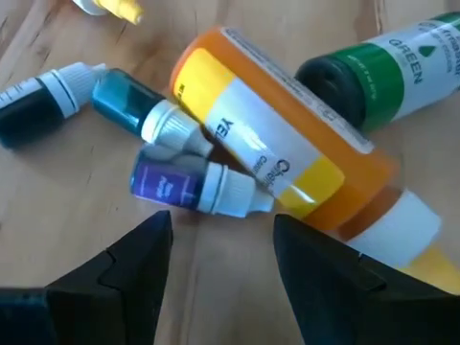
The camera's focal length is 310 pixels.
Operator: fingertips to the big yellow bottle located at (293, 166) under 0.06 metres?
(A) No
(B) Yes
Robot: (B)
Operator: fingertips to the green bottle located at (398, 65) under 0.2 metres?
(A) Yes
(B) No
Robot: (A)
Operator: fingertips to the teal vial located at (132, 103) under 0.1 metres?
(A) No
(B) Yes
Robot: (B)
Operator: fingertips to the purple vial located at (190, 187) under 0.05 metres?
(A) No
(B) Yes
Robot: (B)
